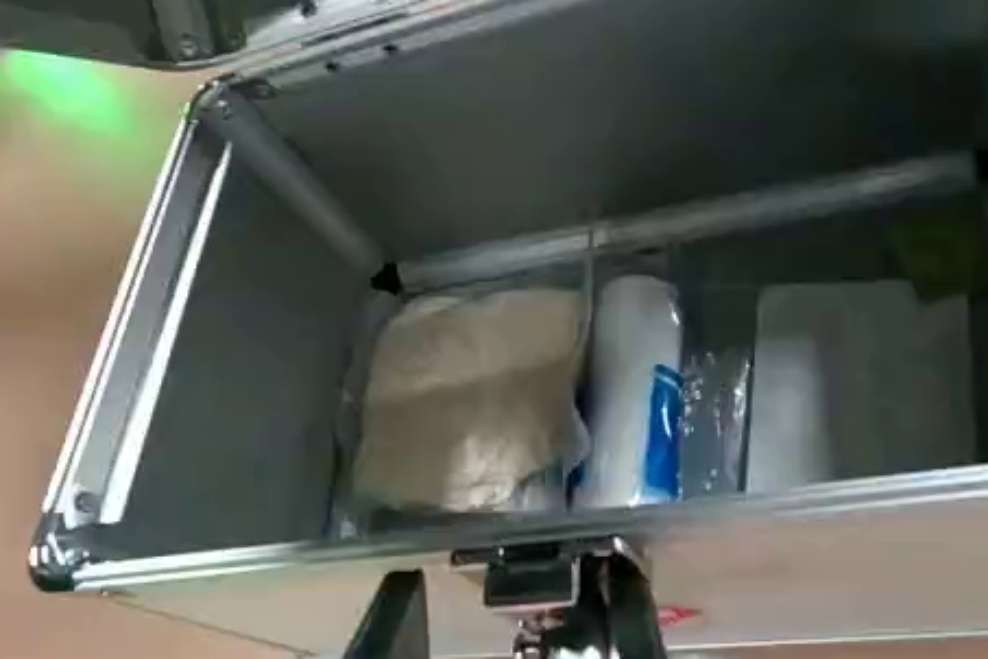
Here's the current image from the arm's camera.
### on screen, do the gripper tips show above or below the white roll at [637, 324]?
Below.

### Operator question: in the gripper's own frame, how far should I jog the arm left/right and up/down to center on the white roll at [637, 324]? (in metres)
0.032 metres right, 0.038 metres up.

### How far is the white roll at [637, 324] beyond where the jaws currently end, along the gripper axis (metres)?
About 0.125 metres.

